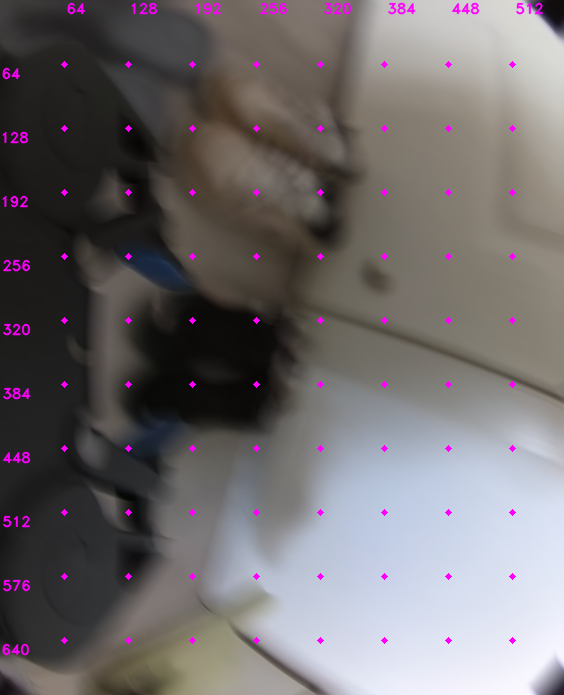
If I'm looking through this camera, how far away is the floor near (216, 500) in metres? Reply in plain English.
The camera sees the floor near (216, 500) at a depth of 0.563 m.
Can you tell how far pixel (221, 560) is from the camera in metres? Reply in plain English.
Along the camera's viewing axis, pixel (221, 560) is 0.615 m out.
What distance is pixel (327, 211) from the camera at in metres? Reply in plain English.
Pixel (327, 211) sits 0.381 m from the camera.
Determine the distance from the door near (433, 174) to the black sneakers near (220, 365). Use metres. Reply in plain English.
The real-world distance between the door near (433, 174) and the black sneakers near (220, 365) is approximately 0.383 m.
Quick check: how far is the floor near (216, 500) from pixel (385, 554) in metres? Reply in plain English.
As the crow flies, the floor near (216, 500) to pixel (385, 554) is 0.320 m.
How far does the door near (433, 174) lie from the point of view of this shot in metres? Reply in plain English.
By my estimate, the door near (433, 174) is 0.347 m from the camera.
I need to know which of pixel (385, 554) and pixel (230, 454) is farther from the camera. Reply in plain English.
Of pixel (385, 554) and pixel (230, 454), the one with the larger depth is pixel (230, 454).
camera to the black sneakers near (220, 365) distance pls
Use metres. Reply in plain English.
The camera is separated from the black sneakers near (220, 365) by 0.378 m.
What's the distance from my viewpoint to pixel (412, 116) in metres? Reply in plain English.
From the lens, pixel (412, 116) is about 0.353 m away.
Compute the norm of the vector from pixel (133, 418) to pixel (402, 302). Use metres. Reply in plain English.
The distance from pixel (133, 418) to pixel (402, 302) is 0.365 m.
